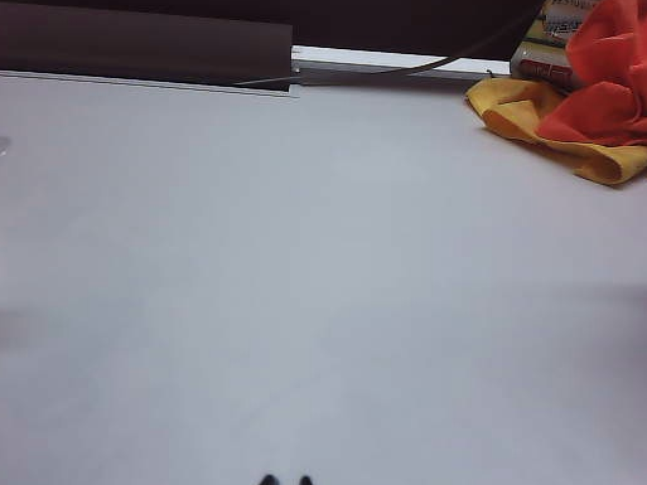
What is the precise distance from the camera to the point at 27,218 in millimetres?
401

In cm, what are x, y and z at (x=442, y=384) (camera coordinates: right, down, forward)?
(6.1, 7.3, 29.2)

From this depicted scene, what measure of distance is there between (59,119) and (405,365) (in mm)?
424

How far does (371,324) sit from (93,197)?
0.779ft

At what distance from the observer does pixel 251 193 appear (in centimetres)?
45.5

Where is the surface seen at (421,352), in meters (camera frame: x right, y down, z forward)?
(0.054, 0.060, 0.312)

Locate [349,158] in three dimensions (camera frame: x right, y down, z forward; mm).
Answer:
(24, -77, 526)

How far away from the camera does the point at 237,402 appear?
0.27 m

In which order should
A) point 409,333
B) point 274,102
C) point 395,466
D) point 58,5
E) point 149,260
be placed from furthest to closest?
1. point 58,5
2. point 274,102
3. point 149,260
4. point 409,333
5. point 395,466

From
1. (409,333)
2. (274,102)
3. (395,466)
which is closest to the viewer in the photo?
(395,466)

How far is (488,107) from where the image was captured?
0.61 metres

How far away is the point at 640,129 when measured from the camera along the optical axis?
0.55 meters

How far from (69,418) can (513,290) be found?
0.865ft

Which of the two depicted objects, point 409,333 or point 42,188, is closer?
point 409,333

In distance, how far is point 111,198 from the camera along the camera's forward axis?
1.418 feet

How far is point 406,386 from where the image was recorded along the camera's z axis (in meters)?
0.29

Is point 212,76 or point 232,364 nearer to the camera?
point 232,364

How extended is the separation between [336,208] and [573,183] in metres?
0.23

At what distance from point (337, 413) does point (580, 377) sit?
0.443 feet

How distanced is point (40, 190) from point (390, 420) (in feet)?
1.04

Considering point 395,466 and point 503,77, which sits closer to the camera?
point 395,466

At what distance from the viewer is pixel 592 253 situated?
411 millimetres

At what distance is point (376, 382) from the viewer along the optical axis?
290mm
